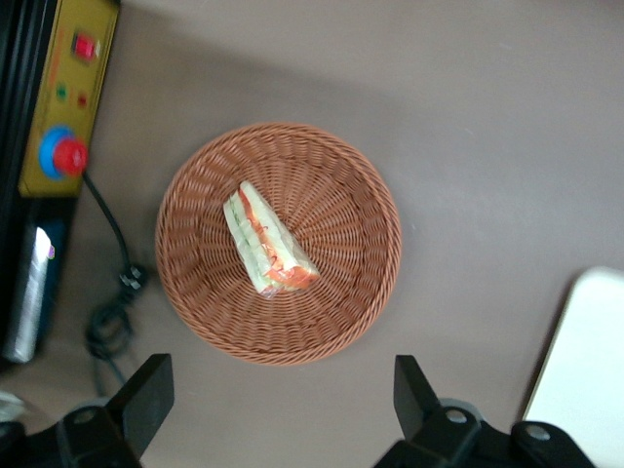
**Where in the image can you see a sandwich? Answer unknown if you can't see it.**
<269, 242>

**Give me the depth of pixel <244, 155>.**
46.2 cm

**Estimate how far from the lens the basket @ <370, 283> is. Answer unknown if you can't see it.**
47.0 cm

